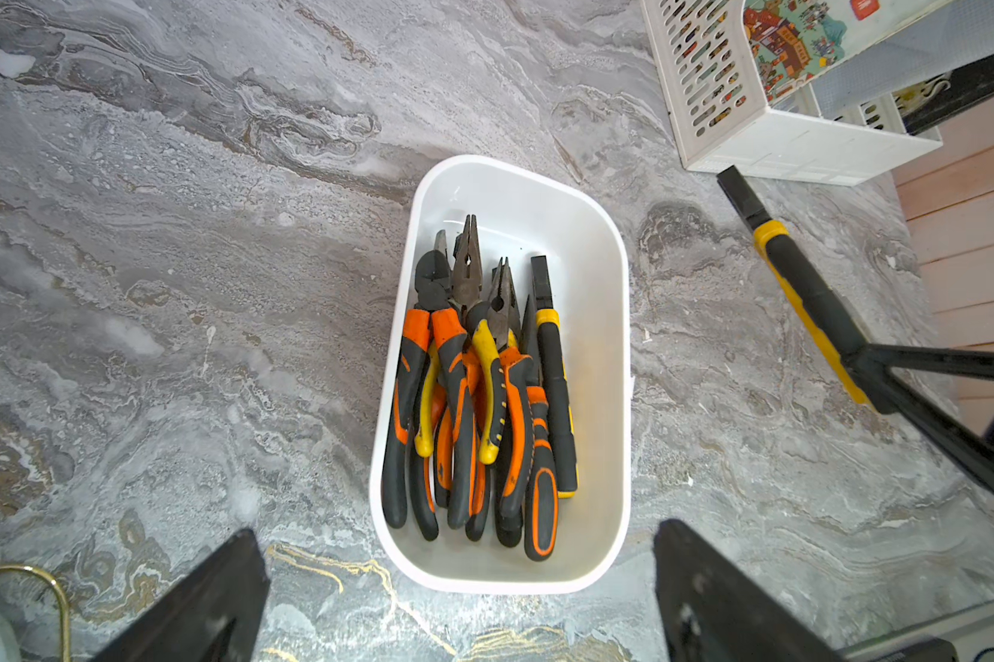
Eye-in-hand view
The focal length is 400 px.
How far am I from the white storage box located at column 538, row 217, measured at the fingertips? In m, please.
It measures 0.248 m.
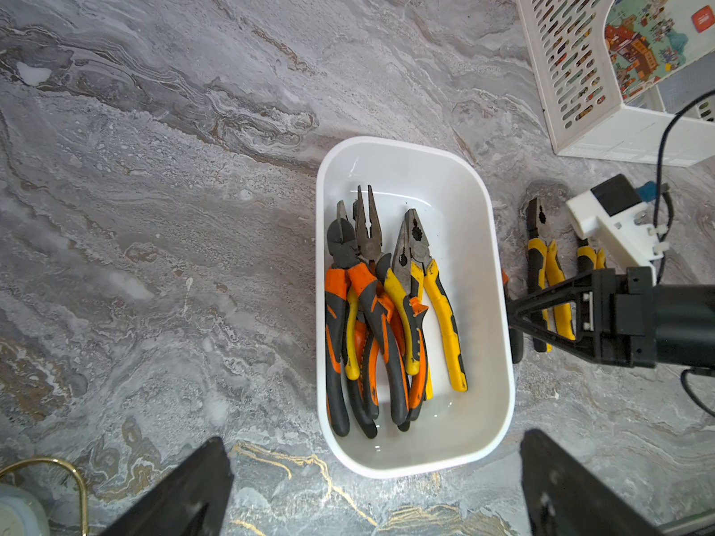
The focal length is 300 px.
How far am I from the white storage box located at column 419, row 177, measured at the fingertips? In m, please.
It measures 0.249 m.
